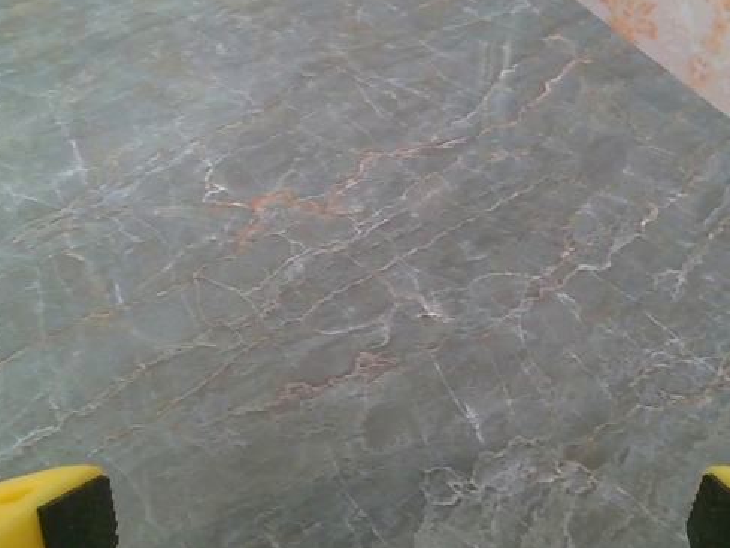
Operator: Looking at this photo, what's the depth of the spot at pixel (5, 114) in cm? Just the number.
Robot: 27.4
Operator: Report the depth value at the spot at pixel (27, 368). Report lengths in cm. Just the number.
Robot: 18.6
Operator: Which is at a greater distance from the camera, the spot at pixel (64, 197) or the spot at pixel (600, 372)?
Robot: spot at pixel (64, 197)
